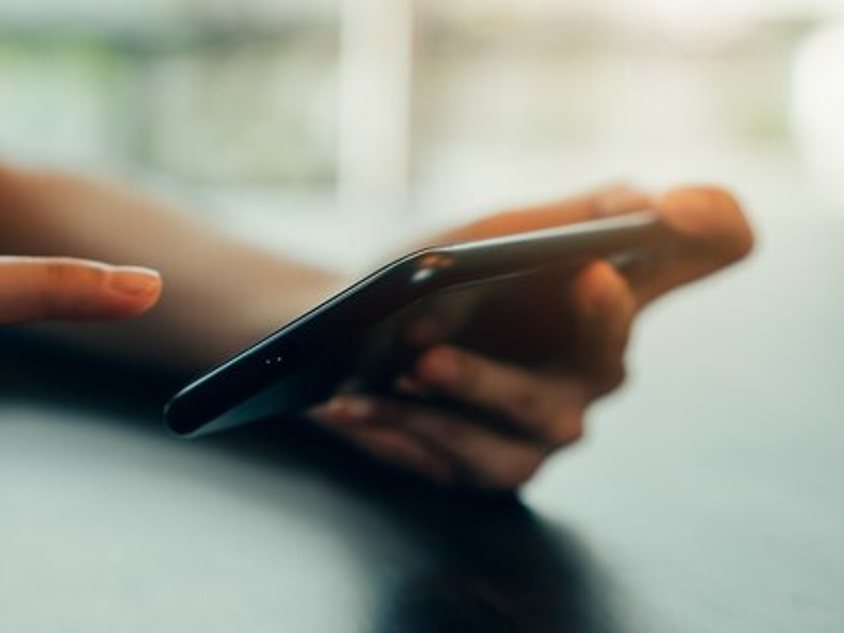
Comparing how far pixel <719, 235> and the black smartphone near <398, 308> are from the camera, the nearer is the black smartphone near <398, 308>.
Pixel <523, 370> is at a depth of 552 mm.
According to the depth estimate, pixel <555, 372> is 557 mm from the camera.
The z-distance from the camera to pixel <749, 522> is 515 mm.
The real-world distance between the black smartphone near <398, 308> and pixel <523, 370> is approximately 131 mm.
